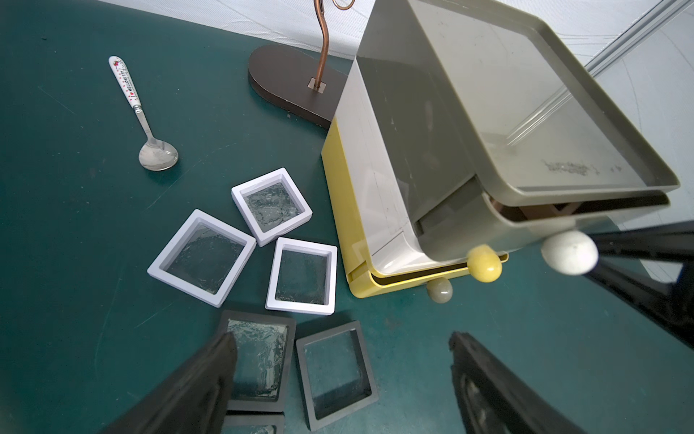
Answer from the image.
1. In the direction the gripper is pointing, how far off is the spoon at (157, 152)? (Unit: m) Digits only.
0.202
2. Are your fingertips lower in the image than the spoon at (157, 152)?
yes
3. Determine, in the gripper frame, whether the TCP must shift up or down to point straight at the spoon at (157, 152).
up
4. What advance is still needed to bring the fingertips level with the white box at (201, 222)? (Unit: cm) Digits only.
15.8
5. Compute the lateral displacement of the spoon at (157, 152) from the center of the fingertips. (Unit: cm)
left 20.4
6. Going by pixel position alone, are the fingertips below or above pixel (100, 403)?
above
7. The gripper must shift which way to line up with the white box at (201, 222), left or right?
left
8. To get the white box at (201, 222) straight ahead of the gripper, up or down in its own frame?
down
